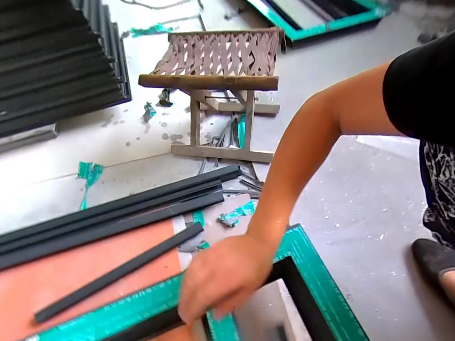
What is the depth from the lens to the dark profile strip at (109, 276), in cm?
53.6
